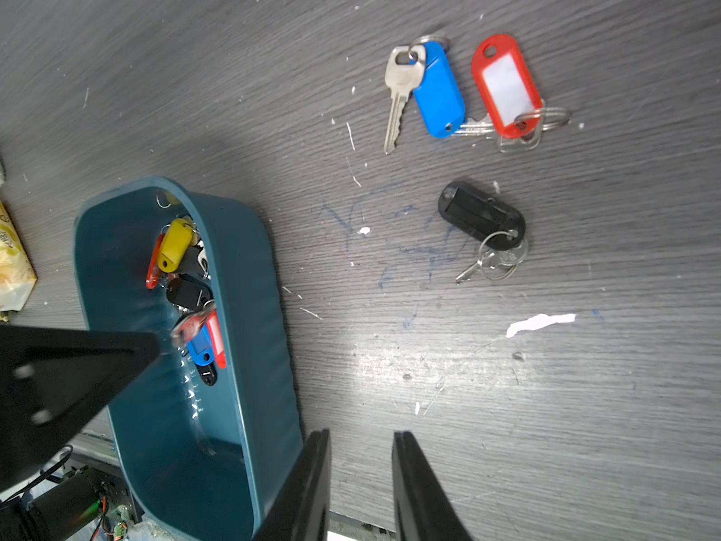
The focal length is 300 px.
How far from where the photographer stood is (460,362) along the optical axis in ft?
0.61

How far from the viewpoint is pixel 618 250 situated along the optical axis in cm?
14.0

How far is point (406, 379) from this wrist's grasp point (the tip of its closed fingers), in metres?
0.11

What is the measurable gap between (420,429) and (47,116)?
0.54 metres

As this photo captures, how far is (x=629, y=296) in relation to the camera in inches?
5.54

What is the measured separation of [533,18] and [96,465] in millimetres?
652

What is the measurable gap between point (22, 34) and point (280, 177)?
435mm

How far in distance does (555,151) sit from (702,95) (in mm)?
53

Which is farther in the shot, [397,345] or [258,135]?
[258,135]

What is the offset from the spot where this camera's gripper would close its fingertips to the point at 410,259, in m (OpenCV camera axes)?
(0.028, -0.057, 0.096)

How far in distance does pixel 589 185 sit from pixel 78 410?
10.93 inches

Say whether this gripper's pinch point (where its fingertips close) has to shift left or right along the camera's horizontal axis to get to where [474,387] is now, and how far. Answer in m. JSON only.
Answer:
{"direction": "right", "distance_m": 0.067}

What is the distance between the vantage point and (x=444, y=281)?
182mm

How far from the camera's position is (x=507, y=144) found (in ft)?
0.51

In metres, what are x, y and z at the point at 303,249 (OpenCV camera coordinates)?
(-0.043, -0.014, 0.229)

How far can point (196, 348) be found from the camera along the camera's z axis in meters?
0.27

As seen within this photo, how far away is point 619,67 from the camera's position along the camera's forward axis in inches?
5.15

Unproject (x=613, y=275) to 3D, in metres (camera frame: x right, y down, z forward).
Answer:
(0.122, 0.002, 0.142)

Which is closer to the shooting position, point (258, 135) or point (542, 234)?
point (542, 234)

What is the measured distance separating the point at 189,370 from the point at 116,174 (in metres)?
0.21

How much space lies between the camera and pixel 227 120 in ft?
0.81

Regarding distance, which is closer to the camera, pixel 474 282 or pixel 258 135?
pixel 474 282

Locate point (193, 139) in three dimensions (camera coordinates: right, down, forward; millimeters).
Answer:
(-145, -106, 268)

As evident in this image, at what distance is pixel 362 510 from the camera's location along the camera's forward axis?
0.794 ft

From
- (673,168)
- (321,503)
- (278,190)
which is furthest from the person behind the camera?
(278,190)

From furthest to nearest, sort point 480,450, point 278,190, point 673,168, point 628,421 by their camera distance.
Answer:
1. point 278,190
2. point 480,450
3. point 628,421
4. point 673,168

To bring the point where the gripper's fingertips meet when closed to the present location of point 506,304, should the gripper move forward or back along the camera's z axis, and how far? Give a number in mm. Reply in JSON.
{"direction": "forward", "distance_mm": 73}
